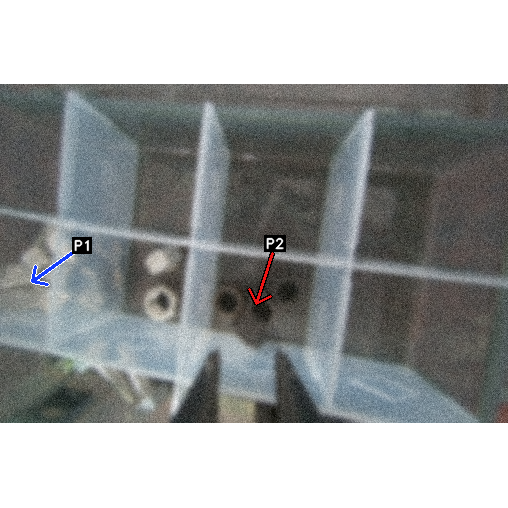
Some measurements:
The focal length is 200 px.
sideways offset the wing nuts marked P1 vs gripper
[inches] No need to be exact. left: 6 inches
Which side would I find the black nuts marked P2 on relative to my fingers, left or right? right
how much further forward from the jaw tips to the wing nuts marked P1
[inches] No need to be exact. 2 inches
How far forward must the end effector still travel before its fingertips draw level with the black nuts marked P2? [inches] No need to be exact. 2 inches
